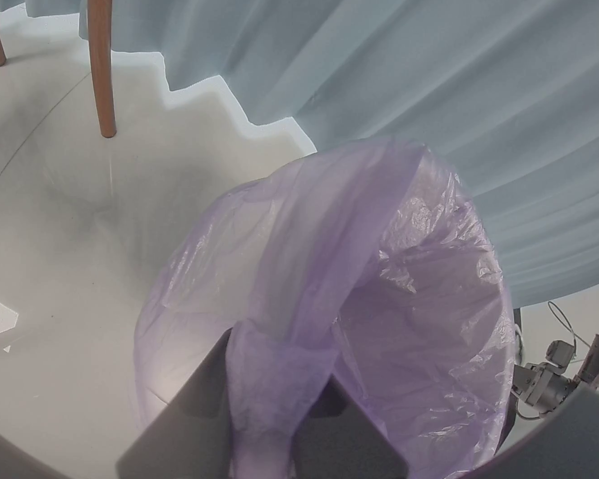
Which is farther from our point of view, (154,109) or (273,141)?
(273,141)

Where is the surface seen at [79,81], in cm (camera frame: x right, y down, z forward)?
(-41.2, -29.4, 25.3)

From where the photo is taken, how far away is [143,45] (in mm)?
300

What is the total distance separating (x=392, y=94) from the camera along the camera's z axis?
0.370m

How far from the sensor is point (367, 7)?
240 mm

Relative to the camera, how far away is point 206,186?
0.391m

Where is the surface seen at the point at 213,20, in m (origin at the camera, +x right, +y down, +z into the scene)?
(-0.132, -0.370, 0.271)

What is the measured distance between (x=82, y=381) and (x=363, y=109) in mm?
647

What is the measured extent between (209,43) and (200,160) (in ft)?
0.758

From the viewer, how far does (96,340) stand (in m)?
0.231

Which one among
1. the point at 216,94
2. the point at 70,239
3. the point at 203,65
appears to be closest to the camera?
the point at 70,239

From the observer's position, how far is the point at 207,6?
23.9 centimetres

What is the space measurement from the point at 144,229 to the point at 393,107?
1.574 ft

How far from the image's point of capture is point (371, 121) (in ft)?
1.370

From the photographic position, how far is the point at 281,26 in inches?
11.17

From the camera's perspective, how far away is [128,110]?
0.316 metres

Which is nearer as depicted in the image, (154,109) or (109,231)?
(109,231)

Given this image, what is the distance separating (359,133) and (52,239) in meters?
0.571

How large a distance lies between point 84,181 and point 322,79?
0.479 meters

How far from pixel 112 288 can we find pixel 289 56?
0.461 m

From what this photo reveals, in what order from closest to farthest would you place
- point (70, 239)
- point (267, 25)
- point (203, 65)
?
point (70, 239)
point (267, 25)
point (203, 65)

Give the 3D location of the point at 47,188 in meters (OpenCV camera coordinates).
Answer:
(-0.371, -0.064, 0.215)

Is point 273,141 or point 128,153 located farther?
point 273,141
